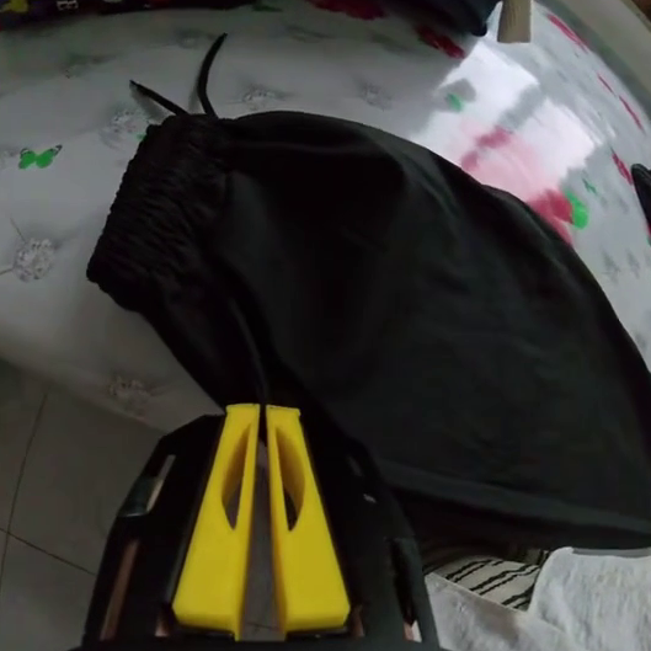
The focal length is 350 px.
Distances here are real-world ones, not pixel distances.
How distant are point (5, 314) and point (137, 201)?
0.540 ft

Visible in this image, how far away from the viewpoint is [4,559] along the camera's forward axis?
0.711m

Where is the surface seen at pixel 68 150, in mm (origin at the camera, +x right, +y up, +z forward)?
(-235, 187, 260)

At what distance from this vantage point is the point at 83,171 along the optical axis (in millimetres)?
258

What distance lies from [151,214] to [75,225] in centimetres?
11.9

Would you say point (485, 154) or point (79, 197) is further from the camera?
point (485, 154)

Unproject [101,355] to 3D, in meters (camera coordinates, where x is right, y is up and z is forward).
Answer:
(-0.173, -0.016, 0.231)

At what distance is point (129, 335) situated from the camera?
0.780 feet

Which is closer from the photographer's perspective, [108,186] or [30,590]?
[108,186]

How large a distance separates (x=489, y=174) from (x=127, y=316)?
1.473 feet

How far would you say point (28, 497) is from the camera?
2.771ft

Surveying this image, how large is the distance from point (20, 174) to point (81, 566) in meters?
1.321

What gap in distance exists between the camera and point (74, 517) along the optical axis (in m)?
0.886

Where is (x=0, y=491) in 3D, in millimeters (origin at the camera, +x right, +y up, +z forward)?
(-1225, -562, 806)

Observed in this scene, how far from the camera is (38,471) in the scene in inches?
35.15

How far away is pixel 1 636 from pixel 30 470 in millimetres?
797

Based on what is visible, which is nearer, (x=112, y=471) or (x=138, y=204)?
(x=138, y=204)

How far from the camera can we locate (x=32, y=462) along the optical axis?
89.6 centimetres

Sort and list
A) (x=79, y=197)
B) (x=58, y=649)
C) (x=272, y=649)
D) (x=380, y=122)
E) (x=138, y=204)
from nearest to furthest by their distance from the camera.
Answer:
(x=272, y=649) → (x=138, y=204) → (x=79, y=197) → (x=380, y=122) → (x=58, y=649)

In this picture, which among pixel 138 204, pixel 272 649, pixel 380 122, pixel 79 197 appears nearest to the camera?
pixel 272 649

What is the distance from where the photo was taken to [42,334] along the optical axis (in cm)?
21.9

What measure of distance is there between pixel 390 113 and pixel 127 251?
1.177ft

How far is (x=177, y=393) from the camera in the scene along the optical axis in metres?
0.245
